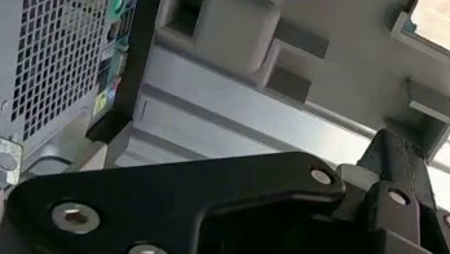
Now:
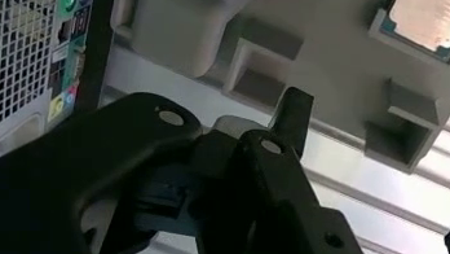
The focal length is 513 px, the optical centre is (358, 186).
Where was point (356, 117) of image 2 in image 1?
[377, 112]
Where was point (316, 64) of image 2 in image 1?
[340, 62]
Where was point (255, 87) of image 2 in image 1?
[285, 84]
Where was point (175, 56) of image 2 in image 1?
[232, 54]
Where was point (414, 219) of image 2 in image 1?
hidden
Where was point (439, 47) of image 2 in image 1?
out of view
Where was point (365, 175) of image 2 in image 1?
hidden
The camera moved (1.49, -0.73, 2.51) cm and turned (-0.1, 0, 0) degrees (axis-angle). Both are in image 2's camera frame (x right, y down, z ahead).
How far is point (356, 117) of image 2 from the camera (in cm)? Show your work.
In image 1: (377, 112)
Lens distortion: small
Without the rotation = (377, 112) rotated by (0.1, 0, 0) degrees = (377, 111)
Shift in x = 377 - 356 = 21 px
Pixels from centre = 377 - 358 = 19 px
Depth = (focal length * move right - pixels from centre * move ahead) / shift = (513 * 1.49 - 19 * 2.51) / 21 = (764.37 - 47.69) / 21 = 716.68 / 21 = 34.1 cm
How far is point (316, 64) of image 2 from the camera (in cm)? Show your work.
In image 1: (340, 62)
Lens distortion: small
Without the rotation = (340, 62) rotated by (0.1, 0, 0) degrees = (340, 61)
Shift in x = 340 - 316 = 24 px
Pixels from centre = 340 - 358 = -18 px
Depth = (focal length * move right - pixels from centre * move ahead) / shift = (513 * 1.49 - (-18) * 2.51) / 24 = (764.37 - (-45.18)) / 24 = 809.55 / 24 = 33.7 cm
